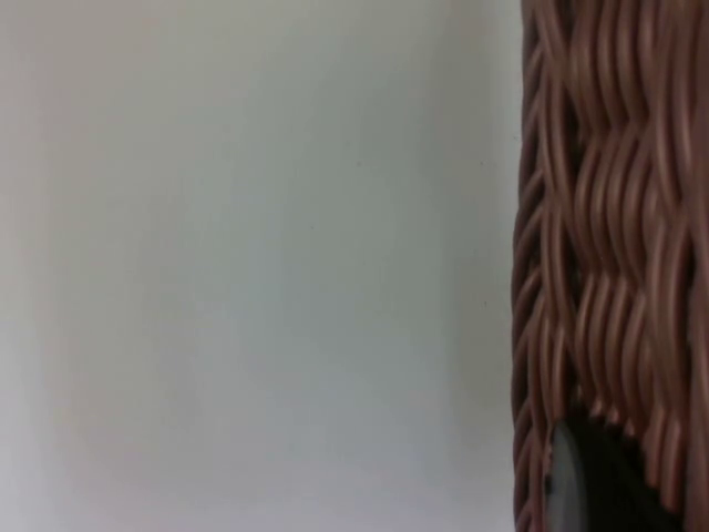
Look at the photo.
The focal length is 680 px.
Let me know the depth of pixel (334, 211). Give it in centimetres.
30.2

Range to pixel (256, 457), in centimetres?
28.6

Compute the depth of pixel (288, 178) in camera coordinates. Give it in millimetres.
293

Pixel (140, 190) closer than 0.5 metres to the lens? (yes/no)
Yes

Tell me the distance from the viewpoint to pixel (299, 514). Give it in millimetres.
294

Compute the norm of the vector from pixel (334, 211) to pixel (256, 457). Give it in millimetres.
111

